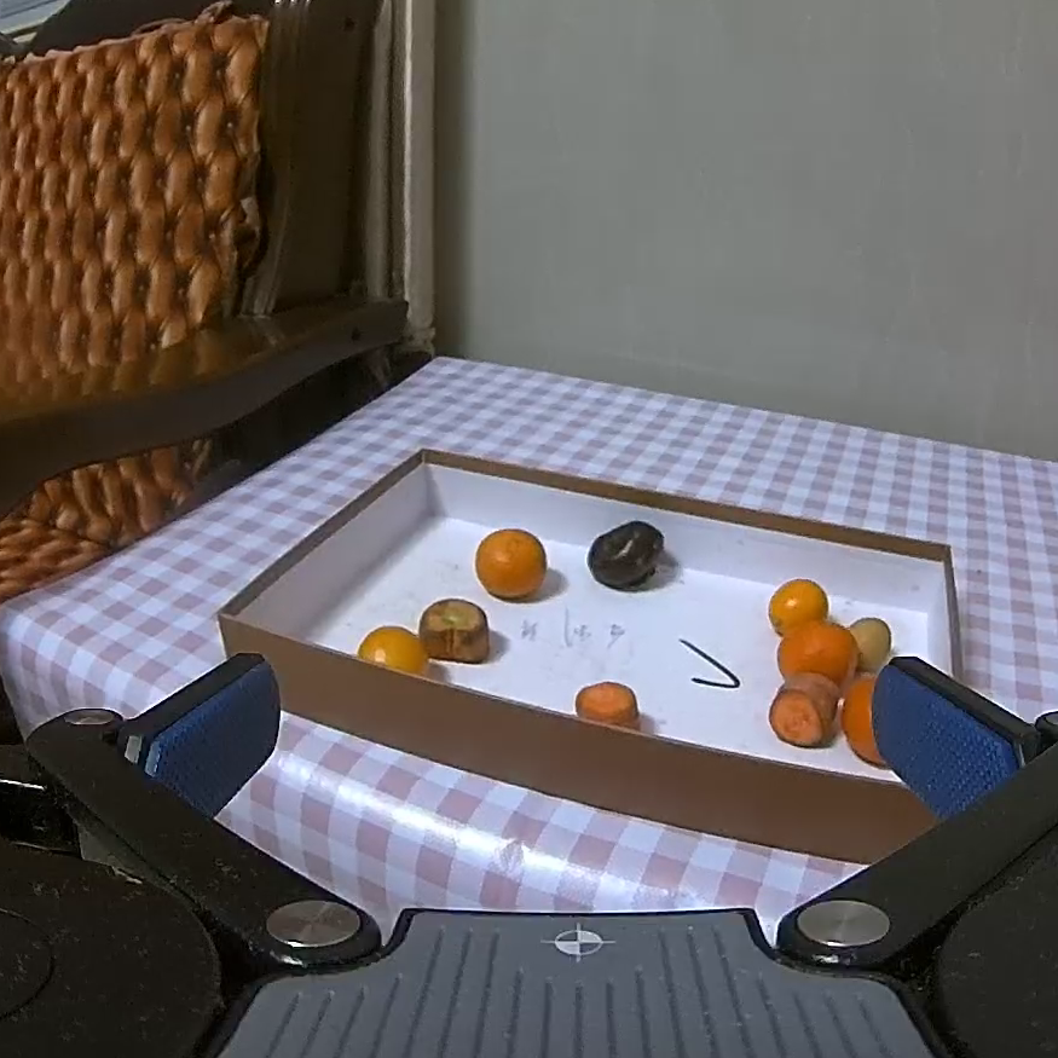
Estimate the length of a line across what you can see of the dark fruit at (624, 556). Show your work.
Real span ≈ 4.4 cm
Opposite edges: (591, 574), (662, 538)
Span in pixels = sqrt((662 - 591)^2 + (574 - 538)^2) = 80 px
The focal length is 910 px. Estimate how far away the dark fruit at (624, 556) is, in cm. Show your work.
Distance from the camera = focal length * real span / span in pixels = 910 * 4.4 / 80 = 50.1 cm
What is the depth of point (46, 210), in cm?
83.0
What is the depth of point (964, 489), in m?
0.645
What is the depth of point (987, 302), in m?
0.714
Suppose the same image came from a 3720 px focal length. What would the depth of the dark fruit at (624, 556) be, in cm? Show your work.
Distance from the camera = focal length * real span / span in pixels = 3720 * 4.4 / 80 = 204.6 cm
